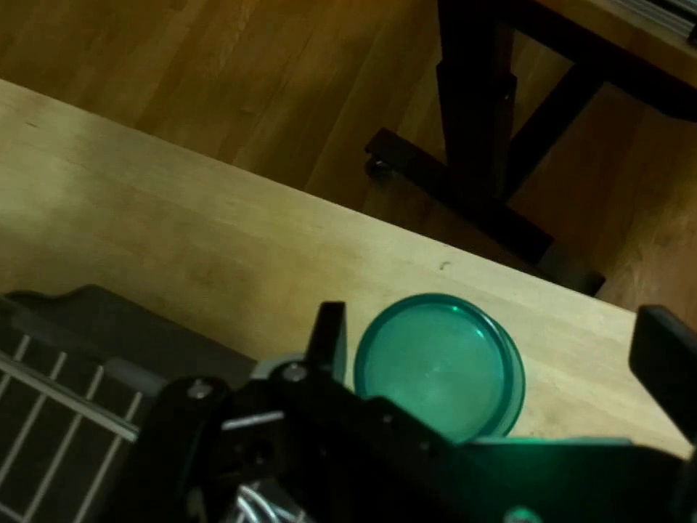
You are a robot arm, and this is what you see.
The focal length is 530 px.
**In this picture, how far from the camera is the spot at pixel 366,184? No need to be exact. Say it as you would aloud.**
One hundred forty-two centimetres

**In this picture, how far from the camera is the spot at pixel 643,279? No need to be exact. Say it as you would aloud.**
One hundred twenty centimetres

**In this picture, how far from the camera is the spot at pixel 90,445? No need to be exact. Say it as you would aloud.**
Thirty-six centimetres

**In this picture, how far from the camera is the spot at pixel 342,27? No need to be exact. Say it as you would aloud.**
One hundred fifty-seven centimetres

